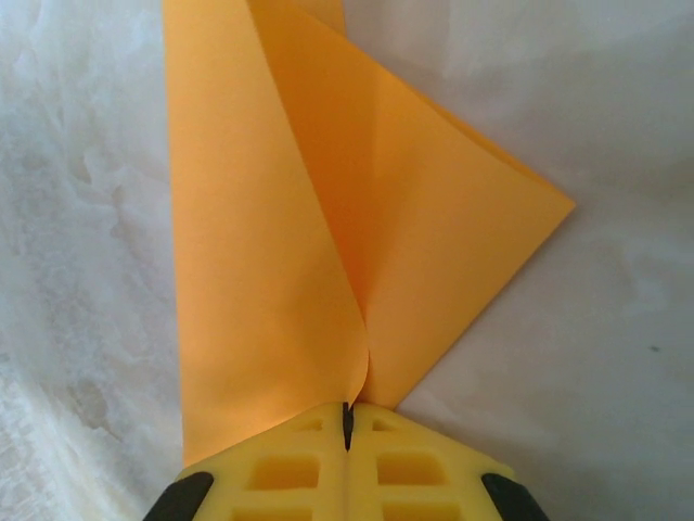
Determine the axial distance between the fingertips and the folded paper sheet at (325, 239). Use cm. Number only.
0.9
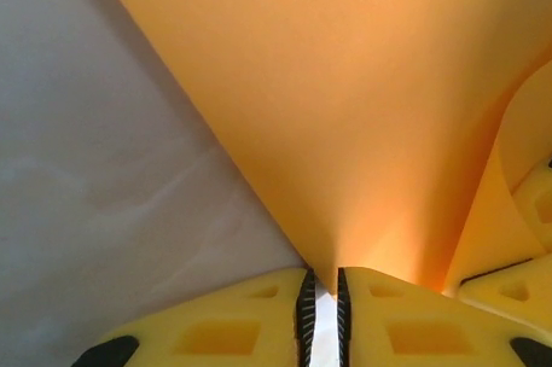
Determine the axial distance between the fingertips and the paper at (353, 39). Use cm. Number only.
0.9
